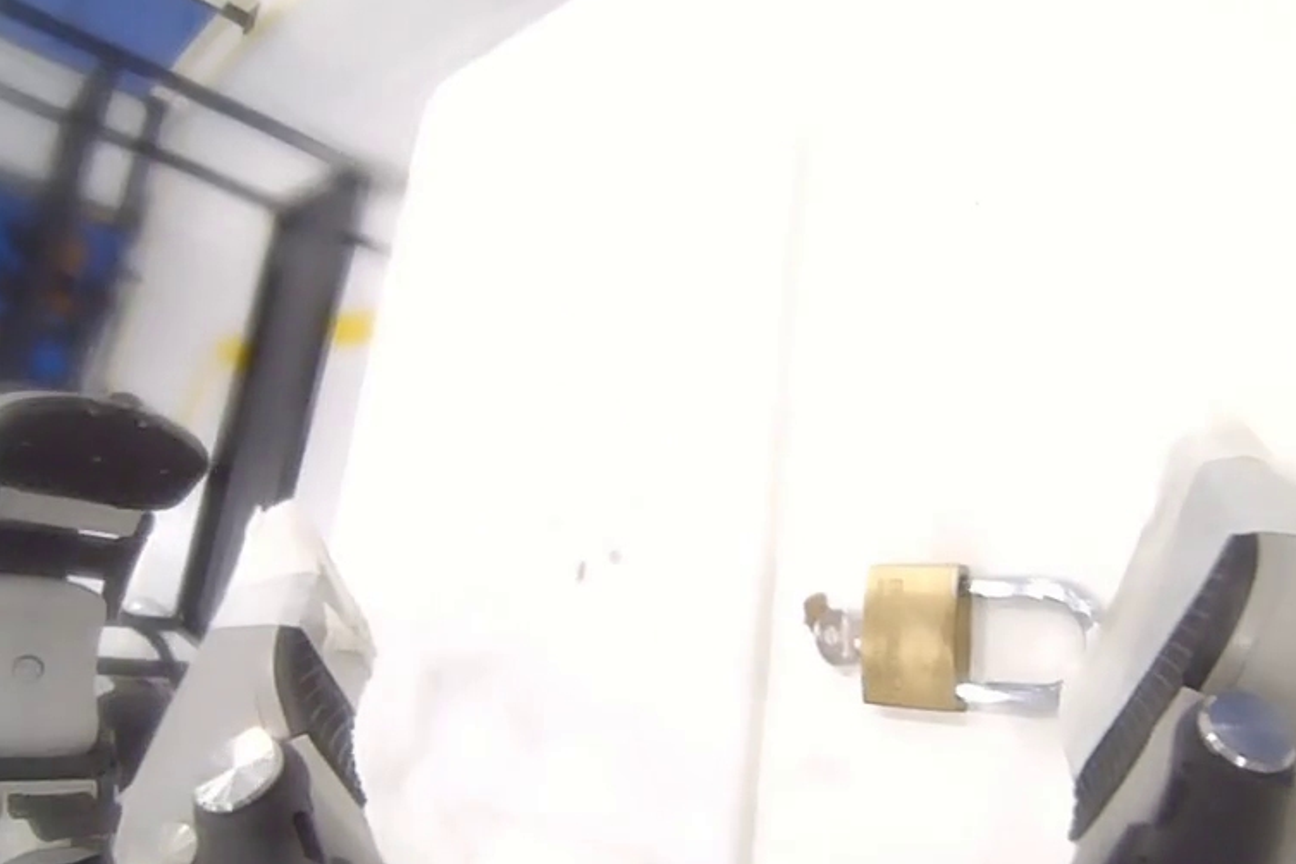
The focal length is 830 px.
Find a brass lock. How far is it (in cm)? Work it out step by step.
Position in the image: (909, 639)
Endpoints: (953, 565), (953, 711)
Size in the image = 711 − 565 = 146 px
True size ≈ 4.4 cm
Depth = focal length × true size ÷ size in the image = 830 × 4.4 ÷ 146 = 25.0 cm
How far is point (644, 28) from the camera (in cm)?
44.6
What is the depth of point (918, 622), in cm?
25.4
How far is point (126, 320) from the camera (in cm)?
389.2
